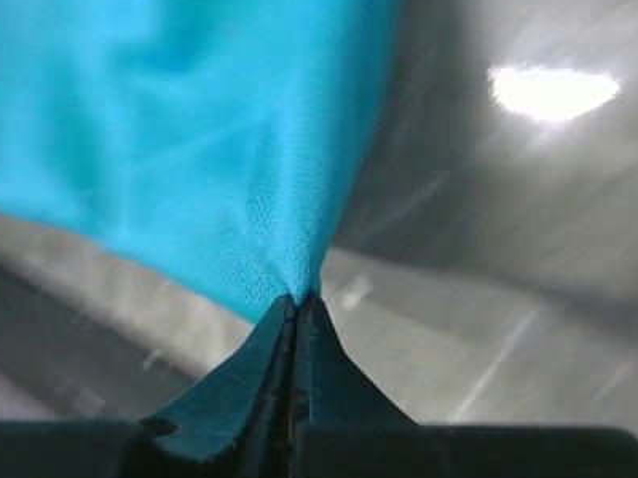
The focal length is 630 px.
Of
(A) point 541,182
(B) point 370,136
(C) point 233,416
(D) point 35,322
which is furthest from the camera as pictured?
(D) point 35,322

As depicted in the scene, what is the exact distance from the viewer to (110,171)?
0.739ft

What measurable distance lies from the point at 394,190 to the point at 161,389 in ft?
0.64

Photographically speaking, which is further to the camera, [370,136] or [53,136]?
[53,136]

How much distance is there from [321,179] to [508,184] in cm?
4.4

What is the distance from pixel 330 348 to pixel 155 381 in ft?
0.76

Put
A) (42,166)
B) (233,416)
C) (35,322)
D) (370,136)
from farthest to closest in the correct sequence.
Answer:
(35,322), (42,166), (370,136), (233,416)

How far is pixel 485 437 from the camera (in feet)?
0.11

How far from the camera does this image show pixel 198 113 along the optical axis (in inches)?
7.55

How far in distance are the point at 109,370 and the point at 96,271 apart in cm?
6.6

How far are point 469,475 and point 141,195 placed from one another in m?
0.20

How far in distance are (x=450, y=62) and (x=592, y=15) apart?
3.3 cm

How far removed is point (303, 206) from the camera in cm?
15.4

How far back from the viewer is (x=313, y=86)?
0.486 ft

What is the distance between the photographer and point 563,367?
0.16m

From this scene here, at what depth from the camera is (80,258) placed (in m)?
0.32

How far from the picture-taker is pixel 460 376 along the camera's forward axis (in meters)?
0.18

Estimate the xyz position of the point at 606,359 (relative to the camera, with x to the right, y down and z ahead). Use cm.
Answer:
(6.9, 2.9, 14.9)

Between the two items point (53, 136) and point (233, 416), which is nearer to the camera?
point (233, 416)

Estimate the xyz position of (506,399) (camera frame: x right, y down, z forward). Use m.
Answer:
(0.052, 0.044, 0.174)

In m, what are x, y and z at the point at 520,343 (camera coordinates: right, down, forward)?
(0.053, 0.027, 0.163)

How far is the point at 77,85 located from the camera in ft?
0.73

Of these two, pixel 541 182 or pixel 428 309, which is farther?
pixel 428 309
